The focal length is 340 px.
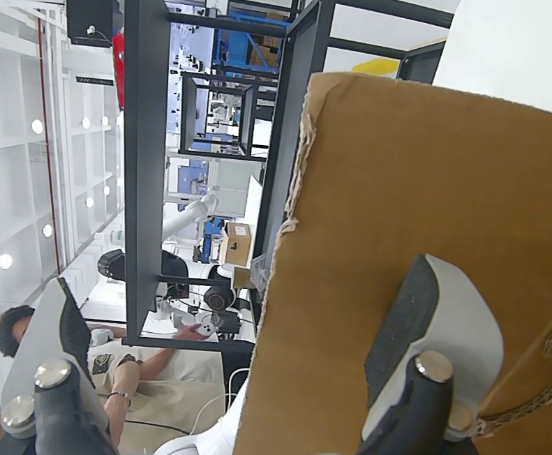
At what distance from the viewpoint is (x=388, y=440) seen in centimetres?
6.8

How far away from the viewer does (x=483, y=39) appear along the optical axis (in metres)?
0.41

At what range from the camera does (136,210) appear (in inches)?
26.82

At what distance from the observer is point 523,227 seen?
14.3 centimetres

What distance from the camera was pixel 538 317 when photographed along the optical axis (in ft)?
0.52

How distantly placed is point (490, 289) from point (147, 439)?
907mm

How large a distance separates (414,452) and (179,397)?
996 mm

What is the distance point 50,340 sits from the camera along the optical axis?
0.08m

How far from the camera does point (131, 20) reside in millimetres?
588

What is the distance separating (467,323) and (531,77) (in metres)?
0.38

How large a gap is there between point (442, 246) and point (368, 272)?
0.03m

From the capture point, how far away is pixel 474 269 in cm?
14.8

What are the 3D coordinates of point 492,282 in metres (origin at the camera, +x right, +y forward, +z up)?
(0.094, 0.151, -0.025)

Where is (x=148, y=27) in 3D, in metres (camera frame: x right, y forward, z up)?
(-0.253, 0.659, 0.390)

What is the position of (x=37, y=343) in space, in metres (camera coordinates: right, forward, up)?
(-0.064, 0.083, -0.032)

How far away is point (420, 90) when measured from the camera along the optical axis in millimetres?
123
